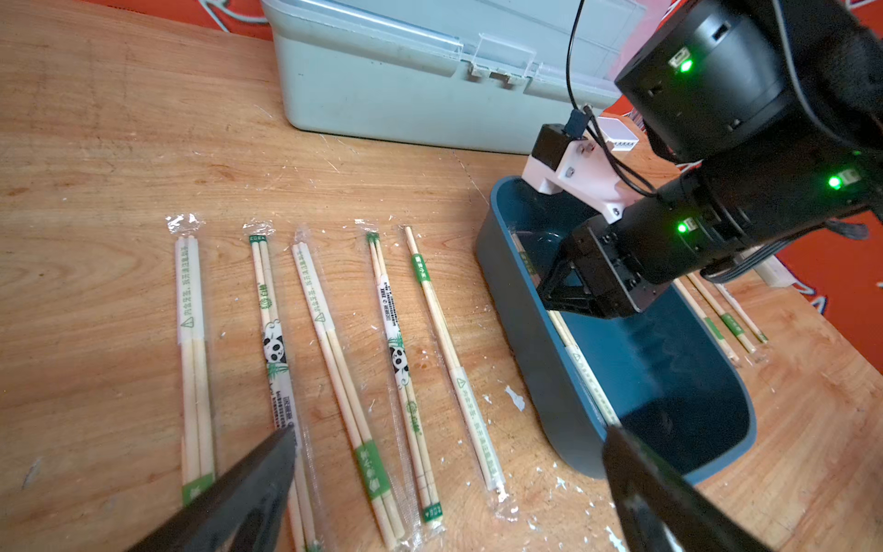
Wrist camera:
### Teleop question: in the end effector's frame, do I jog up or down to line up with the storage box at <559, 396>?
Down.

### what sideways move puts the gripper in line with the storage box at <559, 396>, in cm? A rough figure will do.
Right by 7 cm.

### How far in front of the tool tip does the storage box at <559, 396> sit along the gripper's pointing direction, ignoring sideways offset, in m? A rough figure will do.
0.08 m.

